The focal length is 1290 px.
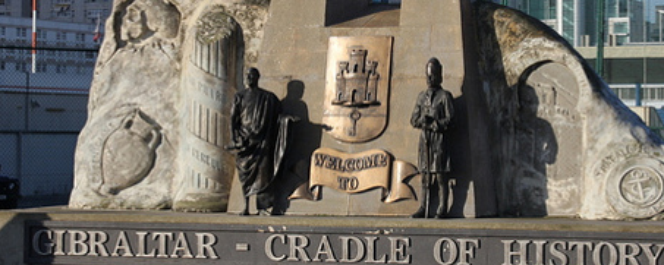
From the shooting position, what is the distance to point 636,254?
39.4ft

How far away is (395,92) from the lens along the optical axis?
45.1ft

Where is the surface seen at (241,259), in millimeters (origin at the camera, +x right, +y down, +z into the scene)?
(-950, 1334, 13511)

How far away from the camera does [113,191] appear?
15.4 m

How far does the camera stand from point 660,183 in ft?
42.1

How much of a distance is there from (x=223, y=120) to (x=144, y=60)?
1490mm

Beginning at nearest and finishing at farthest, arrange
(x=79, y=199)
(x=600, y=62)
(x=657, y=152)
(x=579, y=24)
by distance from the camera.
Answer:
1. (x=657, y=152)
2. (x=79, y=199)
3. (x=600, y=62)
4. (x=579, y=24)

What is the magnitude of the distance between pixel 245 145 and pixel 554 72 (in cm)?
342

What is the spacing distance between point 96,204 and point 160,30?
2.24m

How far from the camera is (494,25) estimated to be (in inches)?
556

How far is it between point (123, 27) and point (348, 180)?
391cm

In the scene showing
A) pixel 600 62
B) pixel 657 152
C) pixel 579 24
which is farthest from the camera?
pixel 579 24

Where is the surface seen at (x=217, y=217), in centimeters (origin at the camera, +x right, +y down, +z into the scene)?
(-121, 90, 1371)

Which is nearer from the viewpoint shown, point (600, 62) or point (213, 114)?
point (213, 114)

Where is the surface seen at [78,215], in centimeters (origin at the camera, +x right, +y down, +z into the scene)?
(-278, 92, 1423)

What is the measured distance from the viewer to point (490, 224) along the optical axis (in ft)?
41.3

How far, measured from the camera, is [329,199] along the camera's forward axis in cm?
1377

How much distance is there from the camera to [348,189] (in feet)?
45.0

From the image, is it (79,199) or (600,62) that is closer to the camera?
(79,199)

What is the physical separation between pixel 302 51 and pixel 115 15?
2993mm

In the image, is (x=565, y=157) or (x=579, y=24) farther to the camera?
(x=579, y=24)

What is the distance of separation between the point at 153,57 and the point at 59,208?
2116mm

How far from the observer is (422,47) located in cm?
1378
